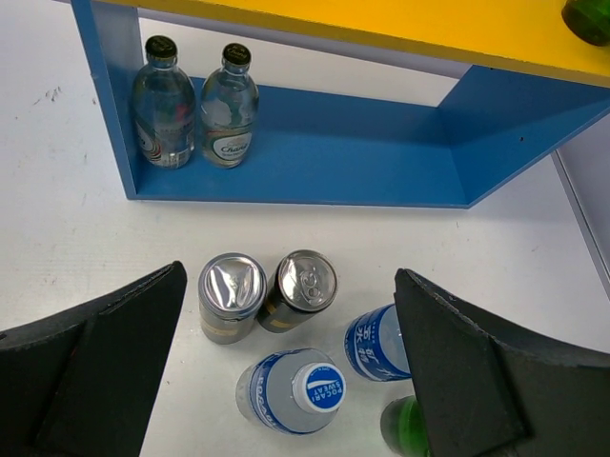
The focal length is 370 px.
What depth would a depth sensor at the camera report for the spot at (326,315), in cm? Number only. 46.8
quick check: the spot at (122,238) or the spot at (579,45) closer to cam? spot at (579,45)
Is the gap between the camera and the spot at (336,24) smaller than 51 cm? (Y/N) Y
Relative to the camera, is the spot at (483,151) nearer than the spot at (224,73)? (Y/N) N
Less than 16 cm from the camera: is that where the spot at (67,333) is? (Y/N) Y
